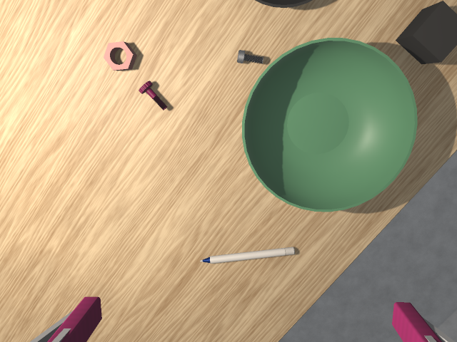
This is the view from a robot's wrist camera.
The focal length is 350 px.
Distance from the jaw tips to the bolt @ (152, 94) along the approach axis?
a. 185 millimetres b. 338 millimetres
b. 338 millimetres

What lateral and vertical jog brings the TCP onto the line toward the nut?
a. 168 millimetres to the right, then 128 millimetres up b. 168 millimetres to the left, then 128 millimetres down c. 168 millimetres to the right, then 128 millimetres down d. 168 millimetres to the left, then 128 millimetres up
d. 168 millimetres to the left, then 128 millimetres up

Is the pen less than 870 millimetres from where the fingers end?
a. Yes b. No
a. Yes

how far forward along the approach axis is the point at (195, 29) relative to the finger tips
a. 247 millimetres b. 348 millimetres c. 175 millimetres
b. 348 millimetres

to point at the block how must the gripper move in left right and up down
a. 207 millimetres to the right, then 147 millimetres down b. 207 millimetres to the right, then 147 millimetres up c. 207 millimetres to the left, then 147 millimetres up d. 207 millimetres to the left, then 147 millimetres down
b. 207 millimetres to the right, then 147 millimetres up

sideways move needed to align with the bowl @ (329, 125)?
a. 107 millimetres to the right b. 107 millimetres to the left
a. 107 millimetres to the right

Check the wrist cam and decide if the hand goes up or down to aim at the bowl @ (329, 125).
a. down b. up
b. up

